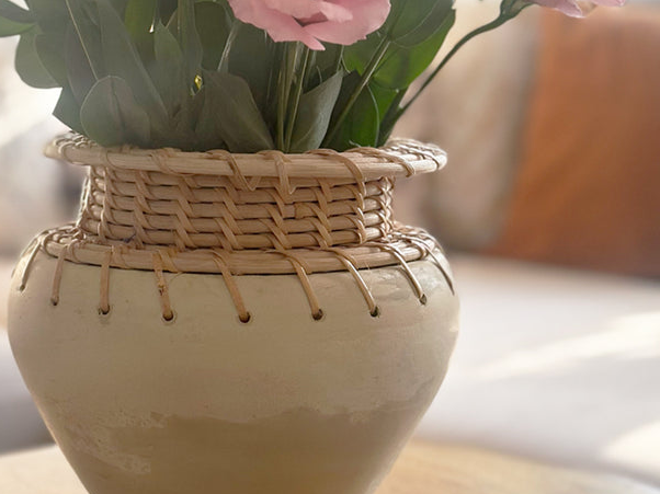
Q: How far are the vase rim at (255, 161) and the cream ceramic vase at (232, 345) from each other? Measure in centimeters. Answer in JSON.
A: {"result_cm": 7.4}
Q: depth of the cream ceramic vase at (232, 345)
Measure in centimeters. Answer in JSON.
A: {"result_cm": 74.6}
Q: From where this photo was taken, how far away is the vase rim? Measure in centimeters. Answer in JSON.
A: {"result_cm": 76.1}
